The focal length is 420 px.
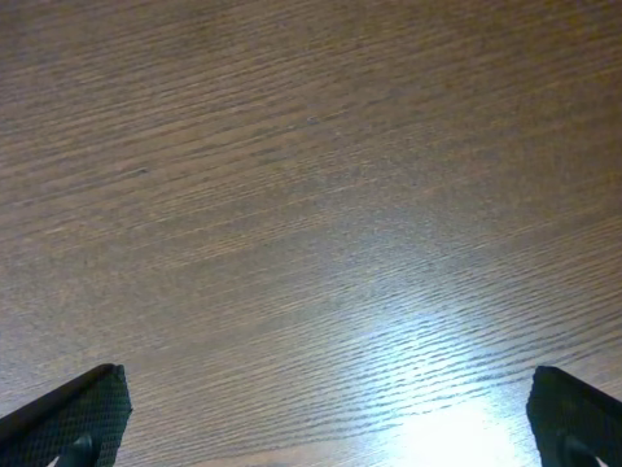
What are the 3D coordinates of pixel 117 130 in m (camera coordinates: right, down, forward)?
(-0.089, -0.048, 0.196)

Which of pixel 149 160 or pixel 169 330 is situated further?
pixel 169 330

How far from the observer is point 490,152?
0.22 meters

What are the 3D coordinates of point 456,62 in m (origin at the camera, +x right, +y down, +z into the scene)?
(0.073, -0.085, 0.206)

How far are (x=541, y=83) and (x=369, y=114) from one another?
92 mm

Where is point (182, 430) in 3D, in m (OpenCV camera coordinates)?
(-0.072, 0.109, 0.235)

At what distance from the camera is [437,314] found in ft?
0.78

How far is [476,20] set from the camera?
0.20 meters

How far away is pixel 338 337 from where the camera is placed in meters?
0.23

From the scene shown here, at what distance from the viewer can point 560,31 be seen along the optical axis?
0.21 metres

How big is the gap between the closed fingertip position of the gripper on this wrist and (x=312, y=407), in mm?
161

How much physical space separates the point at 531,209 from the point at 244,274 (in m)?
0.16

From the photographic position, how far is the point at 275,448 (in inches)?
9.65

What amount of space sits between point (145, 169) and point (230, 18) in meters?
0.08

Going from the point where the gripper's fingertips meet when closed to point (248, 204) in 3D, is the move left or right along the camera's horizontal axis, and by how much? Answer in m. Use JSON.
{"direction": "left", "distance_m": 0.034}

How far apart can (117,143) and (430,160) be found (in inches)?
6.02

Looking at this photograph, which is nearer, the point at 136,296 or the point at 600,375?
the point at 136,296

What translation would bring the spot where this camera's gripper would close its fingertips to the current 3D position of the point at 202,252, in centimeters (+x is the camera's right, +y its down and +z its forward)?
(-5.7, -2.5, 11.9)

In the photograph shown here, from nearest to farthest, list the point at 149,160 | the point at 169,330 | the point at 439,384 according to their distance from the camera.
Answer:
1. the point at 149,160
2. the point at 169,330
3. the point at 439,384

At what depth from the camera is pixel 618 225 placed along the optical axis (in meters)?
0.24

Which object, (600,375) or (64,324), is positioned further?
(600,375)

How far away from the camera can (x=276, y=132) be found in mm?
204

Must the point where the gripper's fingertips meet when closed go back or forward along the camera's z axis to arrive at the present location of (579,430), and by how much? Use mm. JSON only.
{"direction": "back", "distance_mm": 20}

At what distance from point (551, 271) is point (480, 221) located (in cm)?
5.7

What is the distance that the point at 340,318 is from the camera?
0.757ft

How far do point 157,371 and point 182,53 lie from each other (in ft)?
0.53

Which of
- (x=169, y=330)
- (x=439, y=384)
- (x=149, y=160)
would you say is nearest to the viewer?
(x=149, y=160)
